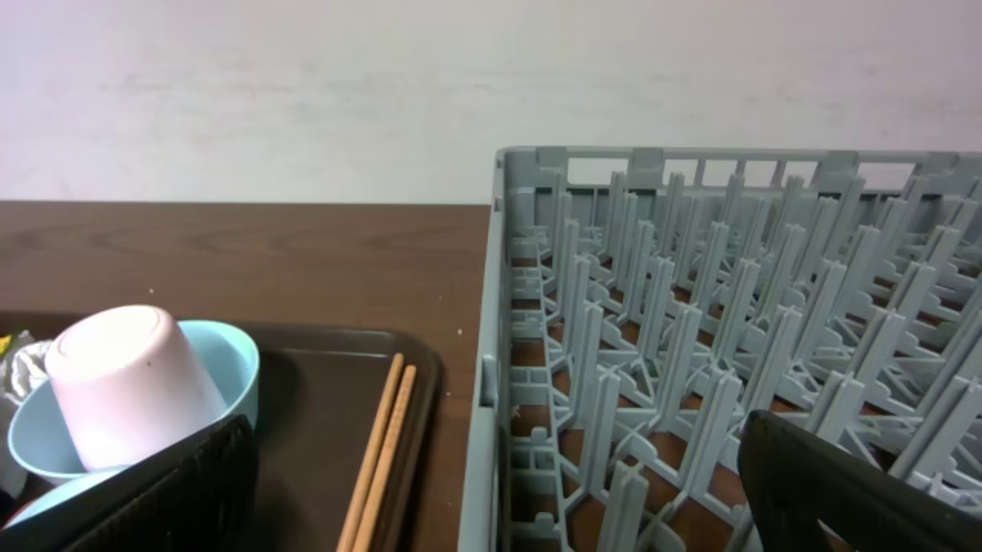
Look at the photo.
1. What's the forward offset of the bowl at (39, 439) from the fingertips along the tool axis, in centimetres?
12.7 centimetres more.
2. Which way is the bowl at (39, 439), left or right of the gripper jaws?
Left, no doubt.
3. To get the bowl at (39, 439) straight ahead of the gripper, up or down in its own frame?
It's down.
